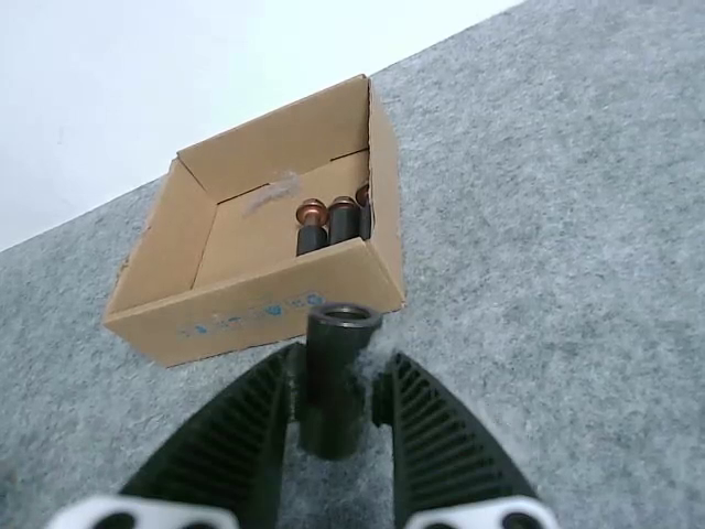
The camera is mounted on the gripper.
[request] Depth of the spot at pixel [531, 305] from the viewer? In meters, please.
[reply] Approximately 0.21m
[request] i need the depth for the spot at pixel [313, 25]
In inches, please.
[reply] Approximately 16in
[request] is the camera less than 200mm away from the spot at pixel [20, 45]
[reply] No
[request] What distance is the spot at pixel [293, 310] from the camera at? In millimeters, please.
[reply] Approximately 238mm
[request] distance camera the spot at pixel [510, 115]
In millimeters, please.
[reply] Approximately 295mm
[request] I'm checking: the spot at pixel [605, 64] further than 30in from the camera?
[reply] No
